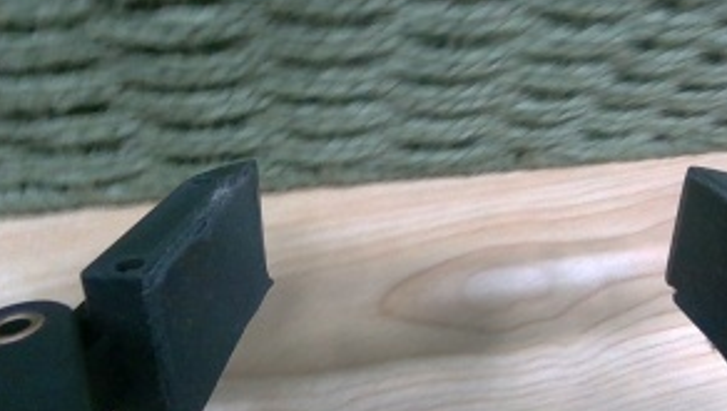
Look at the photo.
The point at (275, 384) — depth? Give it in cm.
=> Approximately 11.6 centimetres
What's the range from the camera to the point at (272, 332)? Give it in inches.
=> Approximately 4.8 inches
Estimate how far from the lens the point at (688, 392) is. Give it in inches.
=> Approximately 4.7 inches
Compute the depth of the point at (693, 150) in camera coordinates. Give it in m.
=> Approximately 0.156 metres
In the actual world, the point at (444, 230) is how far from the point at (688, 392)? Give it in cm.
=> Approximately 6.8 centimetres
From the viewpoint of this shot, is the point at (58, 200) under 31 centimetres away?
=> Yes
